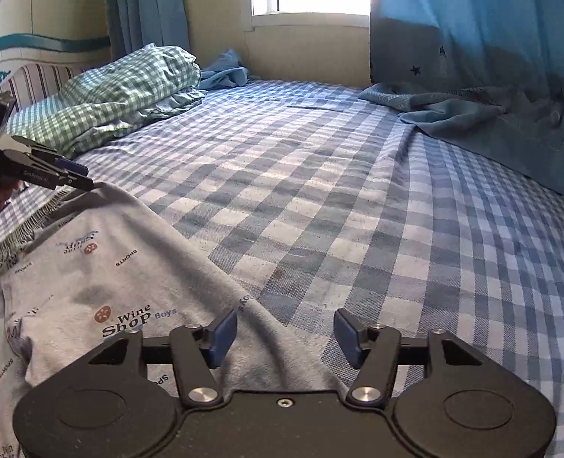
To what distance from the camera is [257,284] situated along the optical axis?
0.22 m

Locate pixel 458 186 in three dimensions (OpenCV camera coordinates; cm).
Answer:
(25.1, -6.5, 33.6)

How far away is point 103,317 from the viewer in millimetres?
189

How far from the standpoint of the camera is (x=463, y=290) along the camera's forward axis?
0.20m

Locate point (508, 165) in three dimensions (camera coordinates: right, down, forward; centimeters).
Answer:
(45.4, -13.7, 41.3)

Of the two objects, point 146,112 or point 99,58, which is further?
point 99,58

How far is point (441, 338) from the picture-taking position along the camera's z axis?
0.250 feet

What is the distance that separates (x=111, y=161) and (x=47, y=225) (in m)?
0.21

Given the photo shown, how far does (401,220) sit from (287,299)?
15.6cm

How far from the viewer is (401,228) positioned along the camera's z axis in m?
0.27

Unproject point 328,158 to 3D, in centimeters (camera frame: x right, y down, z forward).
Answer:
(6.8, -10.3, 39.4)

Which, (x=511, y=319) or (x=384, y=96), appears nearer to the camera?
(x=511, y=319)

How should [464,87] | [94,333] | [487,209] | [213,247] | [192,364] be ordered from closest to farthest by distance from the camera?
[192,364] → [94,333] → [213,247] → [487,209] → [464,87]

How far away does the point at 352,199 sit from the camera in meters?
0.31

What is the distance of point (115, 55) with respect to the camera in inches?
40.56

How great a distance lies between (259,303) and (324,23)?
99.8 cm

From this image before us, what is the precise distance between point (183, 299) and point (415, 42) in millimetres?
983

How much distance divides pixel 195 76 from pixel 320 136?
1.563ft

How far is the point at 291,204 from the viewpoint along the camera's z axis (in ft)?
1.00

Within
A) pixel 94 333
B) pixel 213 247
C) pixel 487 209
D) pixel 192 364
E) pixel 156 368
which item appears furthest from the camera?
pixel 487 209

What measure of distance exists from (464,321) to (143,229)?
322mm

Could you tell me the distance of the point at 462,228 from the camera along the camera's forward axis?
0.27 m
